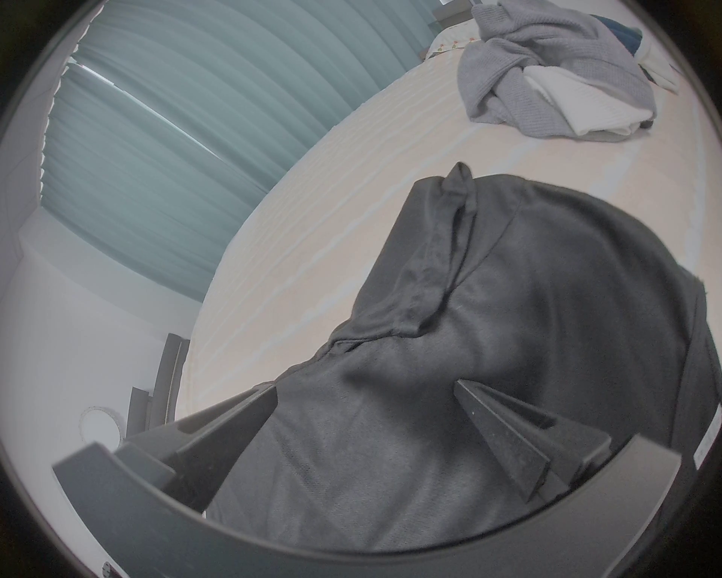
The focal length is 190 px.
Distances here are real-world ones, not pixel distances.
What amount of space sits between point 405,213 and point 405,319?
0.272 ft

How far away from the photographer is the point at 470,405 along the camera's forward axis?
6.8cm

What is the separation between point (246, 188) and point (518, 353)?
5.050ft

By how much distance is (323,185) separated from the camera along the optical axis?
35.7 centimetres

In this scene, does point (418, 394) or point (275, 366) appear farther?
point (275, 366)

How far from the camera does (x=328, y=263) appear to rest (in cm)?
21.1

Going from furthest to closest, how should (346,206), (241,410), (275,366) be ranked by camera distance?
(346,206) → (275,366) → (241,410)

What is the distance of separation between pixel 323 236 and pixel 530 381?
0.816ft

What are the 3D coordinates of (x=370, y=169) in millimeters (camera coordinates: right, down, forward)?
(15, -174, 259)

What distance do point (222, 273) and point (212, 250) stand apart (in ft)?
3.335

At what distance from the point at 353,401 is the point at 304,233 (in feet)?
0.842

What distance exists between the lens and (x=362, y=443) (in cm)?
9.8

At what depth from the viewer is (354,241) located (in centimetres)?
19.7

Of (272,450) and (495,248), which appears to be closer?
(495,248)

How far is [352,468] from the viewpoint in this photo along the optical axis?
3.68 inches

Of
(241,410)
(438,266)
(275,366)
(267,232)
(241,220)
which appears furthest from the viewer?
(241,220)

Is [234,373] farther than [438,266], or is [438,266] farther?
[234,373]

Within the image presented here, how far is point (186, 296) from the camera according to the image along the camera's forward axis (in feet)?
5.984

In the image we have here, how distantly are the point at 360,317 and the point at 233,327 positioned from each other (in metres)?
0.323

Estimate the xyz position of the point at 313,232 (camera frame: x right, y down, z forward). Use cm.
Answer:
(-6.9, -8.3, 27.7)

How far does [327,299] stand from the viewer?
0.182 meters

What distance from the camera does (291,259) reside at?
0.282 metres

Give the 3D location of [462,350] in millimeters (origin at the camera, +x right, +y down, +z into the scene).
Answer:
(52, 31, 91)
